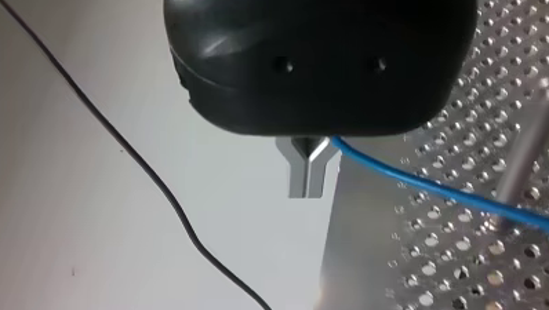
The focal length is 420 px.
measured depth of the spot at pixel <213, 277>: 33.7 cm
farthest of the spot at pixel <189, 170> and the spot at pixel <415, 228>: the spot at pixel <189, 170>
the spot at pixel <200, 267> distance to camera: 34.6 cm
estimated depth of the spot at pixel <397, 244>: 29.3 cm
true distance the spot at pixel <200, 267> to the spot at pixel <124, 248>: 8.9 cm
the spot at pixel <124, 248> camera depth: 38.9 cm
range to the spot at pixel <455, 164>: 30.5 cm
